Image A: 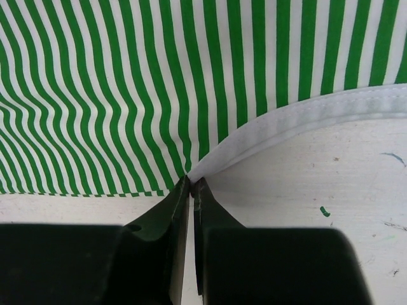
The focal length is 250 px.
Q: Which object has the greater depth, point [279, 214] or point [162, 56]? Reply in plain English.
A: Of point [279, 214] and point [162, 56], the one with the larger depth is point [279, 214].
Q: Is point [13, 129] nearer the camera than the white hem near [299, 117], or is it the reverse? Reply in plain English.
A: When point [13, 129] and the white hem near [299, 117] are compared by distance to the camera, the closer is the white hem near [299, 117].
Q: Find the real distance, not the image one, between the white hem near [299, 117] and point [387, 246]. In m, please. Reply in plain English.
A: The straight-line distance between the white hem near [299, 117] and point [387, 246] is 0.100 m.
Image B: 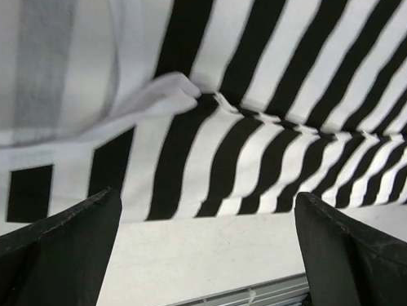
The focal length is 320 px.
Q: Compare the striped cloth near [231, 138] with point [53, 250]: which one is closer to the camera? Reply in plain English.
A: When the striped cloth near [231, 138] and point [53, 250] are compared by distance to the camera, the closer is point [53, 250].
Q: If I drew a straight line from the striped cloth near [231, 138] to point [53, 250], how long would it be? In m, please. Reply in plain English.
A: The estimated distance from point [53, 250] to the striped cloth near [231, 138] is 0.138 m.
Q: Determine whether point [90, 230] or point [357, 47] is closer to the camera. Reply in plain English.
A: Between point [90, 230] and point [357, 47], the one more in the foreground is point [90, 230].
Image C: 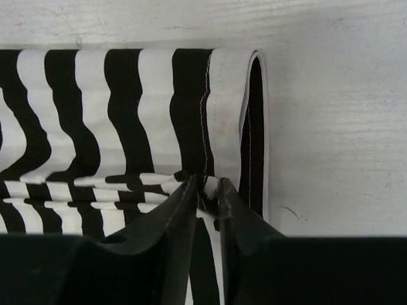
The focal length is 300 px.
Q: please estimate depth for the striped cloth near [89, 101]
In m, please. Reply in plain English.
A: The z-distance from the camera to the striped cloth near [89, 101] is 0.173 m.
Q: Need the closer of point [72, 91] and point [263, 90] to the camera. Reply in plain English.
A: Of point [72, 91] and point [263, 90], the one in front from the camera's view is point [263, 90].
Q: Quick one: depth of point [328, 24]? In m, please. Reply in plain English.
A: Point [328, 24] lies at roughly 0.131 m from the camera.
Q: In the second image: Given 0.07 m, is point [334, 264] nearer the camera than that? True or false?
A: False.
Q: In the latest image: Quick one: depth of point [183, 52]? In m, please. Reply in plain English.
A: The range from the camera to point [183, 52] is 0.144 m.
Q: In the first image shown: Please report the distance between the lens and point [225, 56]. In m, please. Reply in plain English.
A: Point [225, 56] lies at roughly 0.117 m from the camera.
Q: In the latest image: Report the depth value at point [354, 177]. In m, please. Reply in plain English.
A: The camera sees point [354, 177] at a depth of 0.152 m.
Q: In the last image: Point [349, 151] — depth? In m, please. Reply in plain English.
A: The camera is separated from point [349, 151] by 0.148 m.
